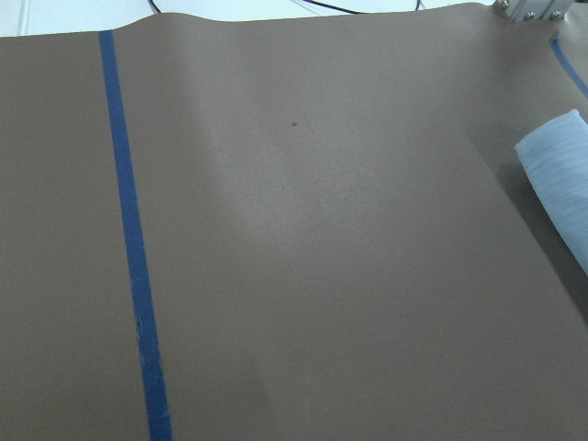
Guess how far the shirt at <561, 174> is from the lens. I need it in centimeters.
Approximately 29.0 centimeters.

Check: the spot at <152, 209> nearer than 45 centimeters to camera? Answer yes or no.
Yes.

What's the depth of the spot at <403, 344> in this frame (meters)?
Approximately 0.245 meters.

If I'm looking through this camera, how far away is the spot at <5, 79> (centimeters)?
Approximately 29.3 centimeters.

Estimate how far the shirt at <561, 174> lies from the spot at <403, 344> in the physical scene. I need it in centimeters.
Approximately 16.4 centimeters.

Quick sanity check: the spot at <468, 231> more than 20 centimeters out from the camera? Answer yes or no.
Yes.

